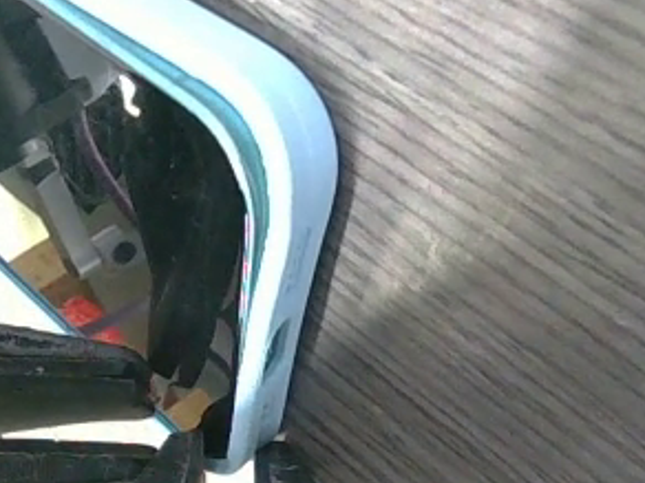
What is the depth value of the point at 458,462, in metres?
Close to 0.115m.

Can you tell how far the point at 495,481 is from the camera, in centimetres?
Maybe 11.1cm.

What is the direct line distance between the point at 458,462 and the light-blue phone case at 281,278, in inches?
I'd say 1.4in.

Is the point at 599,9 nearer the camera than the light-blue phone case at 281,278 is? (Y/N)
Y

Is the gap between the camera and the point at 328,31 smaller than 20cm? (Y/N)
Y

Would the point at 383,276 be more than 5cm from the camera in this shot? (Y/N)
Y

